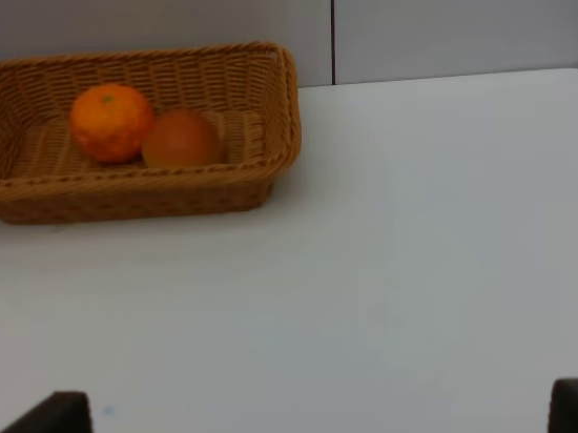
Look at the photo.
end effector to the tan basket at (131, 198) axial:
39.3 centimetres
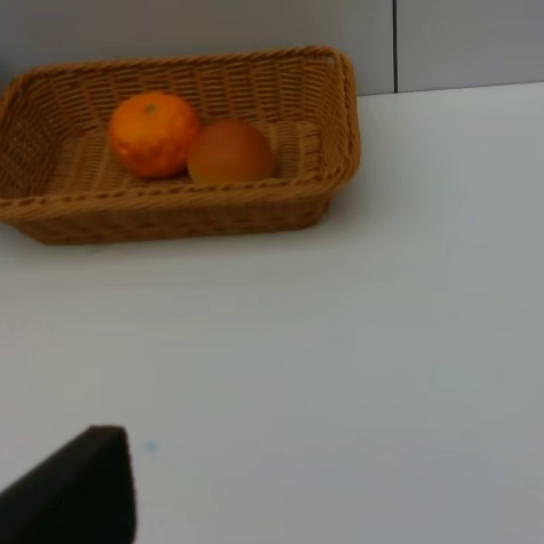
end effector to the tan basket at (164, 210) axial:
38.7 centimetres
